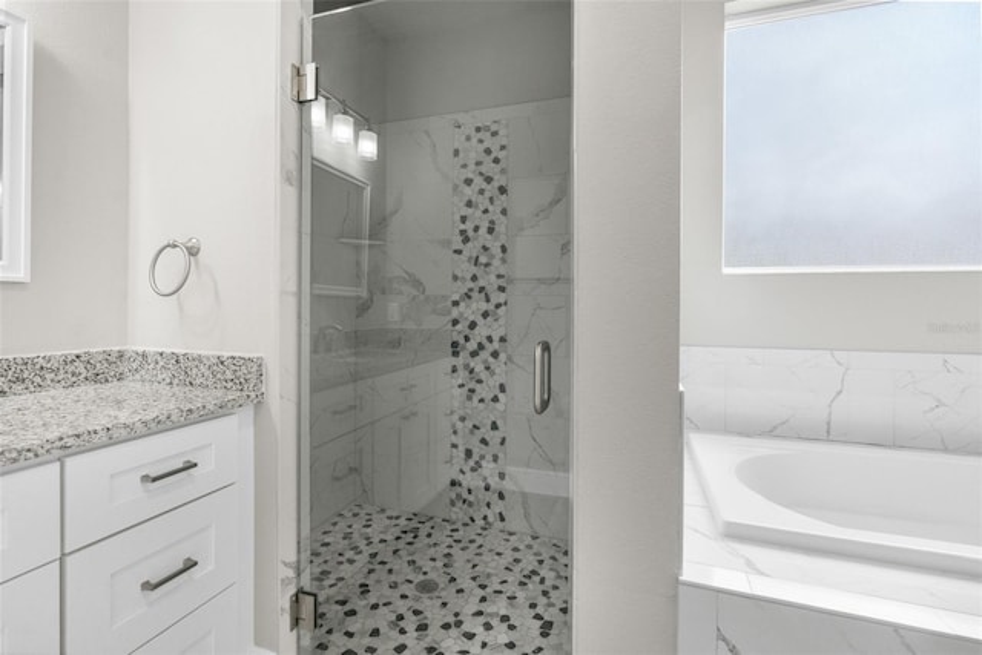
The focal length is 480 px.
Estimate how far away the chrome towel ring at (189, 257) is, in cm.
148.1
